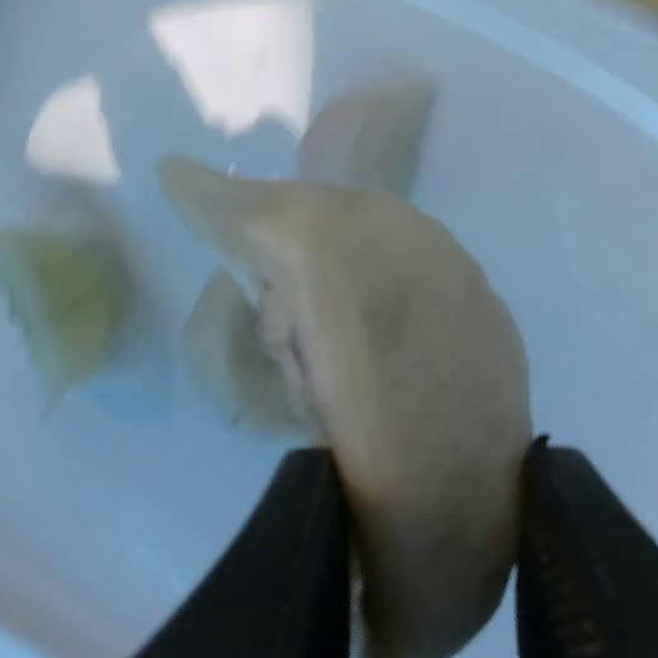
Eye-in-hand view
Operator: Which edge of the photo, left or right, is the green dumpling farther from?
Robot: right
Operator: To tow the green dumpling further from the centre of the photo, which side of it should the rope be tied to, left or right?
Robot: left
